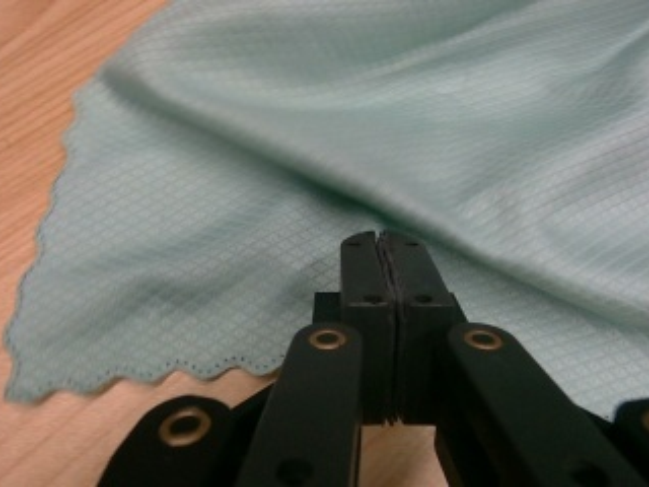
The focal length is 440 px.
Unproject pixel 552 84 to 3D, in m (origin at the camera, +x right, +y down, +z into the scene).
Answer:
(0.073, -0.051, 0.137)

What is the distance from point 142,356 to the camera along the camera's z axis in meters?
0.11

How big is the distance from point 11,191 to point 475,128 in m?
0.13

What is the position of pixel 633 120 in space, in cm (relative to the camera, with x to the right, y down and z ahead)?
(8.0, -3.2, 11.0)

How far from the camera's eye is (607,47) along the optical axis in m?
0.14

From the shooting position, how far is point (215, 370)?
9.7cm

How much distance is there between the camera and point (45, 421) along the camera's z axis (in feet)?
0.34

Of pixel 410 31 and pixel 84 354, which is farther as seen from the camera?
pixel 410 31

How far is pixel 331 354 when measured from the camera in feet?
0.22

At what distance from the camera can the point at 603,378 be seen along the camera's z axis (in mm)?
90

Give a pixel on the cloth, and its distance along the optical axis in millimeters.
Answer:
(412, 122), 119 millimeters

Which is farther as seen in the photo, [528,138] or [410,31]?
[410,31]

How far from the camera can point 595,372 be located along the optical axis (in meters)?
0.09

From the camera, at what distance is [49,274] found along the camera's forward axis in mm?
116

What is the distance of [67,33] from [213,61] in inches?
2.40

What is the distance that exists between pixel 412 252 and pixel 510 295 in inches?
1.02

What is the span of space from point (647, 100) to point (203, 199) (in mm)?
119
